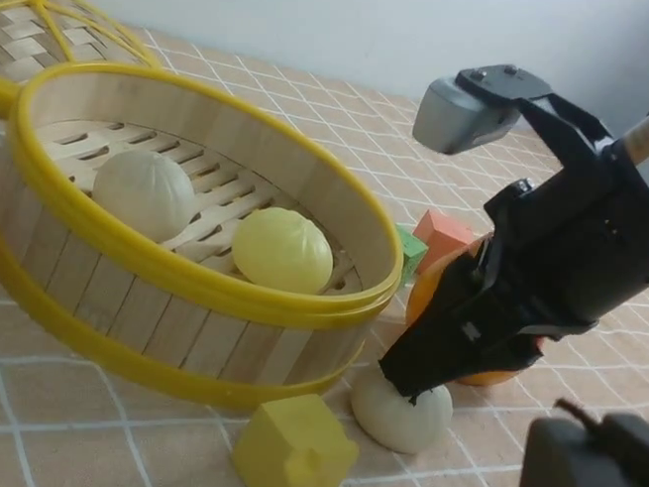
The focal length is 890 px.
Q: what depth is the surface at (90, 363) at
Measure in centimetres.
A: 40 cm
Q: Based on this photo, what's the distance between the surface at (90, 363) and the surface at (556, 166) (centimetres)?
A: 82 cm
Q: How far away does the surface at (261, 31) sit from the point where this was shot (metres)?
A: 0.88 m
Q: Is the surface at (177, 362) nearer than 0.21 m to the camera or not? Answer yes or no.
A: no
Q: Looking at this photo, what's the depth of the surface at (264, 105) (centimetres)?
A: 79 cm
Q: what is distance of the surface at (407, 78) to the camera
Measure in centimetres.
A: 102 cm
